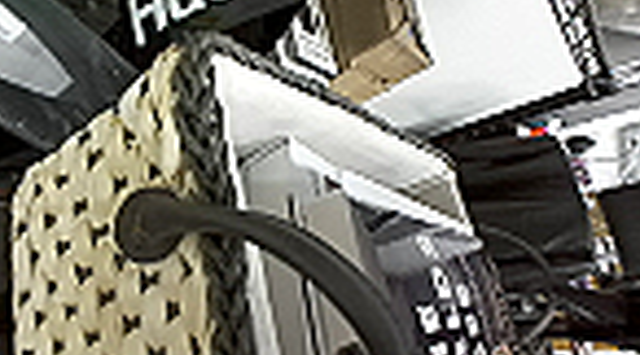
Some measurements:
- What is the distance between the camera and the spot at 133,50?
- About 44.5 centimetres from the camera.
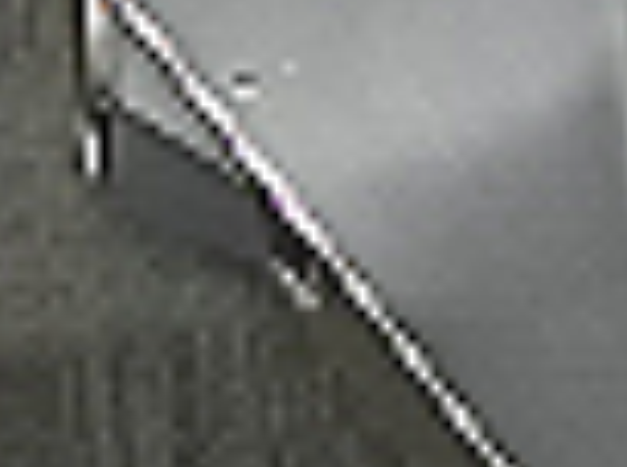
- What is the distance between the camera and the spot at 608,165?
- About 39.9 centimetres from the camera.
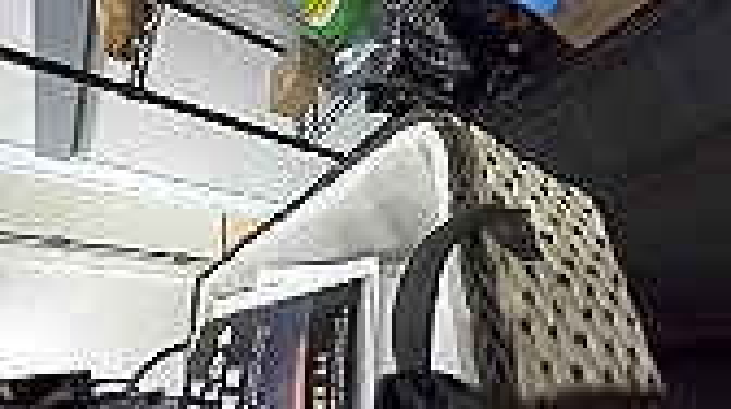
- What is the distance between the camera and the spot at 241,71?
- About 93.1 centimetres from the camera.
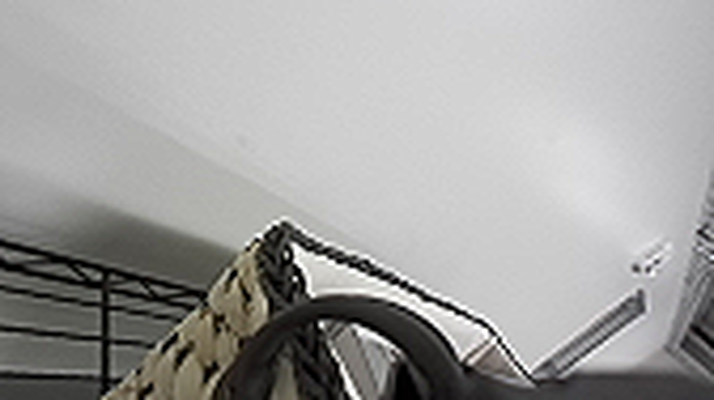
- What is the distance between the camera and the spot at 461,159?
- About 51.4 centimetres from the camera.
